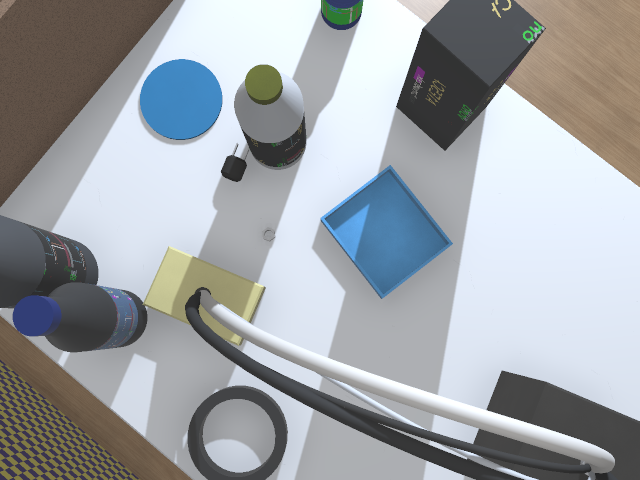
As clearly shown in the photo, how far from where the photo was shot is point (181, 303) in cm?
74.6

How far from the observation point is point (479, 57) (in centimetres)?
58.2

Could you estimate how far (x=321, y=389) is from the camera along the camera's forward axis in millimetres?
765

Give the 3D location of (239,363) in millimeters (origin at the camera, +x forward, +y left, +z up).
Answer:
(572, 62, -95)

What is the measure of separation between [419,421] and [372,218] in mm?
215

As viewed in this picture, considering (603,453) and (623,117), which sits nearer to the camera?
(603,453)

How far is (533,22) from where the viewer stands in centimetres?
58.6

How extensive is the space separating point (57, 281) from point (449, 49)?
394 mm

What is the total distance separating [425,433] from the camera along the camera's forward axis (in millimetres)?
537

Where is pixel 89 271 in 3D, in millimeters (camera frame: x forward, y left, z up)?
(748, 232, -32)

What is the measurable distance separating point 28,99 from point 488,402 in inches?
21.28

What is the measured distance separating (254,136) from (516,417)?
339 millimetres

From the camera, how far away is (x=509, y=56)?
0.58 m

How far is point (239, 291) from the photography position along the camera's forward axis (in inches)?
29.42

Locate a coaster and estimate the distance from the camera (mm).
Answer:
(181,99), 796 mm

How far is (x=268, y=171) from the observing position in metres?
0.79

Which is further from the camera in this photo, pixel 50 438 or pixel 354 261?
pixel 50 438

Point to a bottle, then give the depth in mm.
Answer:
[271, 117], 632 mm
